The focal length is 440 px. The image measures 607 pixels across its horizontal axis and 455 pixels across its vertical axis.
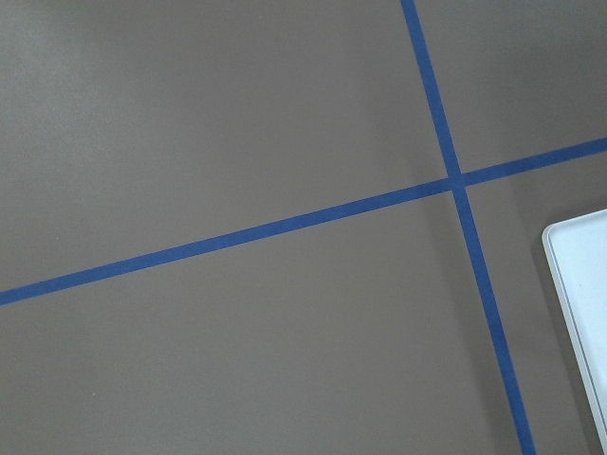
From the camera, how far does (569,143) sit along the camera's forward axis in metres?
0.331

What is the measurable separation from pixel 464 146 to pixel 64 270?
12.61 inches

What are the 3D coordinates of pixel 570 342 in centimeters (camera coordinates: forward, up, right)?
(32.5, -8.3, 19.7)

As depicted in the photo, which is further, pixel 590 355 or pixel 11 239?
pixel 11 239

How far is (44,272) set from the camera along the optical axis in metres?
0.342

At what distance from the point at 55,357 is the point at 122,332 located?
56 millimetres

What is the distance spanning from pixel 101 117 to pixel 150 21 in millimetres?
85

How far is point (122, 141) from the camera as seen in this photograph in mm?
343

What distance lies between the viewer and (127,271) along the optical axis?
339 mm

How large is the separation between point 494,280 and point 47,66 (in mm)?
383

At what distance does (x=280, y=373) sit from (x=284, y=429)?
4.2 cm

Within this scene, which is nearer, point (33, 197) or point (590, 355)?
point (590, 355)

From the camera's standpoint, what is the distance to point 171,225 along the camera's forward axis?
33.9 centimetres

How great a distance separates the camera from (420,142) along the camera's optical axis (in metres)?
0.335

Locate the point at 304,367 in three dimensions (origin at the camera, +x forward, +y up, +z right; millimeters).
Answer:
(332, -103, 1)

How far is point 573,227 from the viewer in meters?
0.326

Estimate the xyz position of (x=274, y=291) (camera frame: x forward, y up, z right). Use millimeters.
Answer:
(335, -47, -22)

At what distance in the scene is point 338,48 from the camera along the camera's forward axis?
340 mm

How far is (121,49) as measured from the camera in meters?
0.346

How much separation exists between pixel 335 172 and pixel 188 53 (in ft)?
0.484
